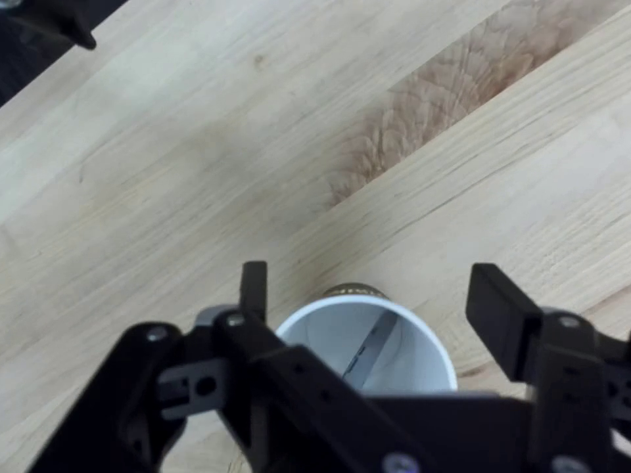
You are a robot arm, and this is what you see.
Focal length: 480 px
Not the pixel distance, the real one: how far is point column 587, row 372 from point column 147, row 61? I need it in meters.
0.312
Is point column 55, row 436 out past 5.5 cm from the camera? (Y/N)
Y.
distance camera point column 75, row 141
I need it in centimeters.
32.7
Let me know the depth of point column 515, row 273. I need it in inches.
12.3
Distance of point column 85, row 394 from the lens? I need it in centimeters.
9.1
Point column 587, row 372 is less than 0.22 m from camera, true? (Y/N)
Y.
